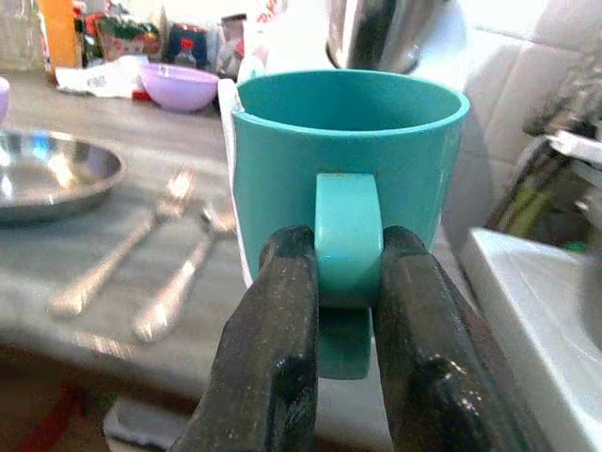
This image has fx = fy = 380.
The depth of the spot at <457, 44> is 22.6 in.
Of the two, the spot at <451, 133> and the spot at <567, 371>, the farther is the spot at <567, 371>.
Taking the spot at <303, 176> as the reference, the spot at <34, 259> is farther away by 6.1 in.
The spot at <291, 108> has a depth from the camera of 6.5 in.
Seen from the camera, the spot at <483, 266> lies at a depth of 15.9 in.
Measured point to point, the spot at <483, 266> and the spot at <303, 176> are 14.4 in apart.
